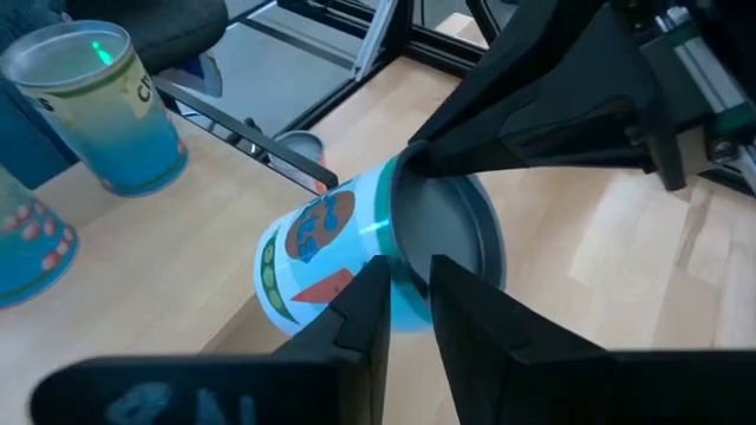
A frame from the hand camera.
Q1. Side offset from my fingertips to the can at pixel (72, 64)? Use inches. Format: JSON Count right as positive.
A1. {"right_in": -8}

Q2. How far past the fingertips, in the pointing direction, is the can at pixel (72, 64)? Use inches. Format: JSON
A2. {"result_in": 6}

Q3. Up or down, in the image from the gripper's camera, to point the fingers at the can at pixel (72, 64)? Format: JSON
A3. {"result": "up"}

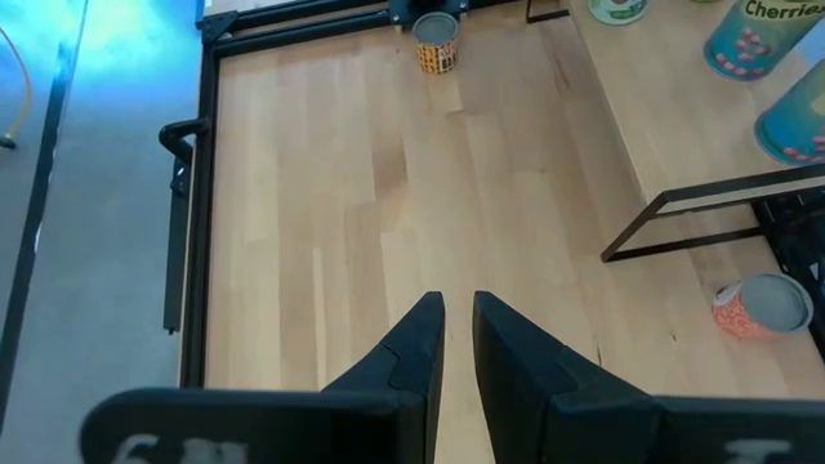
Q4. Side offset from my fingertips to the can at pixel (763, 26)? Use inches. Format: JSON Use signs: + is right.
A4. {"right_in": 12}

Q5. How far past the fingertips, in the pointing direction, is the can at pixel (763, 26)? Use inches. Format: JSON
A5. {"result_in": 12}

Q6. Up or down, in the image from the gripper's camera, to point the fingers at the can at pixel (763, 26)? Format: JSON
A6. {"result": "up"}

